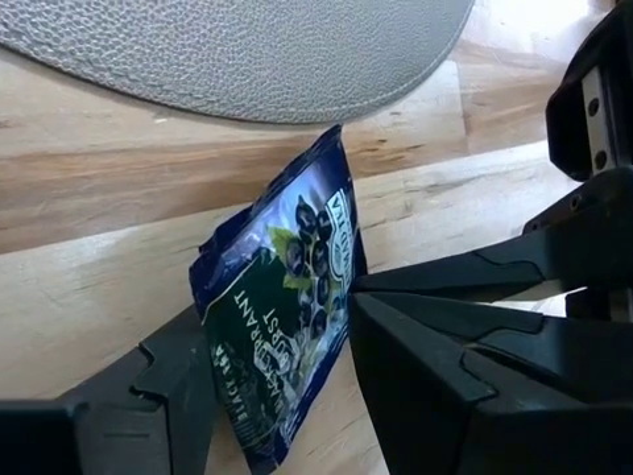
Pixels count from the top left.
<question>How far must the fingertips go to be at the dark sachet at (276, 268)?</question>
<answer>1.4 cm</answer>
